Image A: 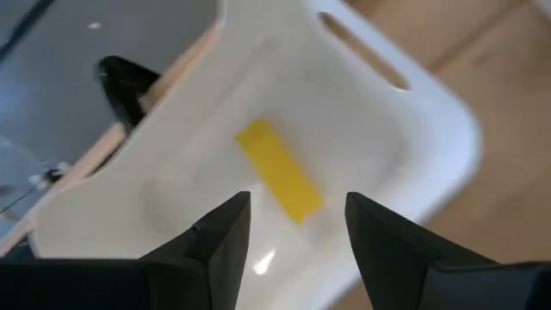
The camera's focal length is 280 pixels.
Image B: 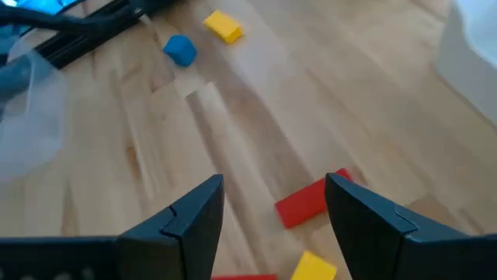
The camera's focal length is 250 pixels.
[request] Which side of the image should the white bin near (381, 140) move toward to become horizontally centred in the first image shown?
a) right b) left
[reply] b
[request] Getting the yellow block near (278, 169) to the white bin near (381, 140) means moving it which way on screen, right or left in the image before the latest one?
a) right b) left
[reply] a
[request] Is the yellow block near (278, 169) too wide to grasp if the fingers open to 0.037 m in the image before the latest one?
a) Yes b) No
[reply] b
